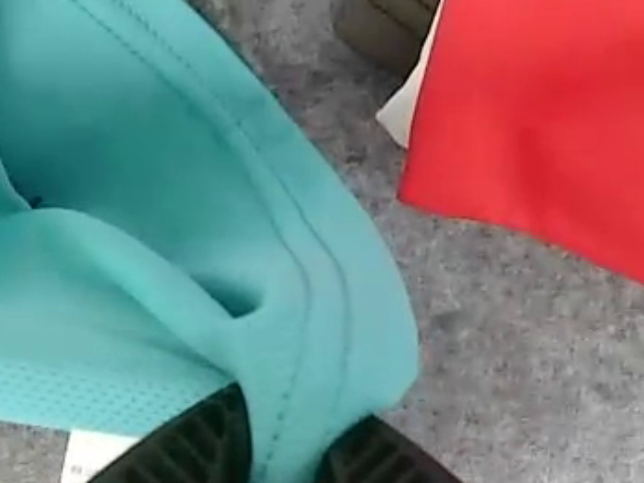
The image puts the point at column 269, row 208 at a depth of 6 in.
The point at column 554, row 84 is farther from the camera than the point at column 272, row 385 by 1 in.
The image puts the point at column 533, row 8 at a depth of 6 in.
From the point at column 272, row 385 to the point at column 465, row 213 it is 3 in.
Taking depth into account, the point at column 554, row 84 and the point at column 97, row 106 are 4 in apart.
The z-distance from the camera to the point at column 371, row 0 is 7 in.
The vector from the point at column 269, row 208 to the point at column 533, row 8 has a length of 2 in.
